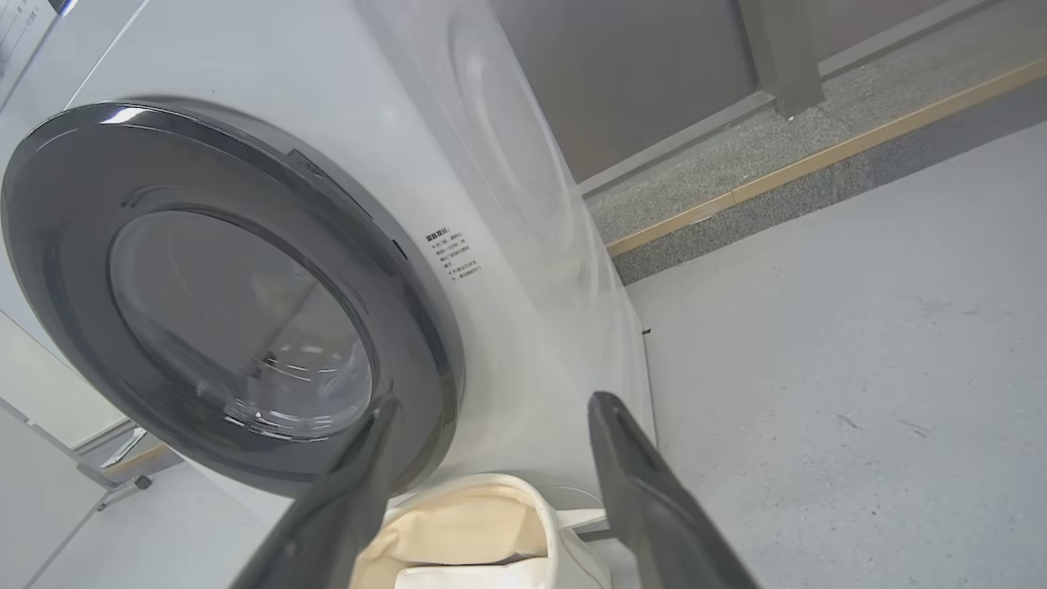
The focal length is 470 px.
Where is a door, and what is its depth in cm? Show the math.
Position in the image: (62, 264)
Opposite edges: (35, 129), (429, 473)
Size in pixels = sqrt((429 - 35)^2 + (473 - 129)^2) = 523 px
True size: about 46.7 cm
Distance = focal length * true size / size in pixels = 470 * 46.7 / 523 = 42.0 cm
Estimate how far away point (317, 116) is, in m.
0.350
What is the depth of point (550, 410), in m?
0.492
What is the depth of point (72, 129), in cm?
34.4
